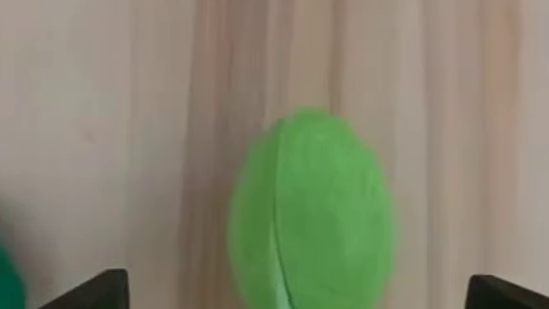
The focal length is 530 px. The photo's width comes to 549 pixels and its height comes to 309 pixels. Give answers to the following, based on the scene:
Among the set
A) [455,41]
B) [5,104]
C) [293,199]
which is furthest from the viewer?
[455,41]

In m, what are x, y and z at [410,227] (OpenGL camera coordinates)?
(0.048, -0.026, -0.188)

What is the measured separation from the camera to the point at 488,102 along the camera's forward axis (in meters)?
0.20

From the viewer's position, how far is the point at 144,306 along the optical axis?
0.17 metres

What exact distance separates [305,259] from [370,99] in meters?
0.07

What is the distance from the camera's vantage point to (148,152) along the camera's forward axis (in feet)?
0.59

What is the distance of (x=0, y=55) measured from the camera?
177mm

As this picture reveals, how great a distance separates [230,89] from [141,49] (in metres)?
0.03

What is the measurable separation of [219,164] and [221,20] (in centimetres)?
5.0

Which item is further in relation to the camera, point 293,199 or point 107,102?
point 107,102

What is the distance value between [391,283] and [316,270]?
2.20 inches

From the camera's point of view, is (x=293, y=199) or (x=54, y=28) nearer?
(x=293, y=199)

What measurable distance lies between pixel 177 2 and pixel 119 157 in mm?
58

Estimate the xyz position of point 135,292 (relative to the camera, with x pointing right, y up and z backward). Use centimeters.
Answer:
(-4.8, -4.7, -17.4)

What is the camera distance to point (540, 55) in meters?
0.20

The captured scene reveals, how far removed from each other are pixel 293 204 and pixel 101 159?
75 millimetres

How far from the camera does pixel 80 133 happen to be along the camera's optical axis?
177mm

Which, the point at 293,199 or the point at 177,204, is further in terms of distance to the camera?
the point at 177,204

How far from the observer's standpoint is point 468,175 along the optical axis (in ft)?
0.63

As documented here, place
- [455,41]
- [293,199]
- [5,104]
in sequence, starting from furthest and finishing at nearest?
[455,41] > [5,104] > [293,199]

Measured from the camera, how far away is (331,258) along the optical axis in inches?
5.54

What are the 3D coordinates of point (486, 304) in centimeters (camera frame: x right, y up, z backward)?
(4.0, -2.9, -10.0)

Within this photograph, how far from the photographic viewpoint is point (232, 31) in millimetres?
188
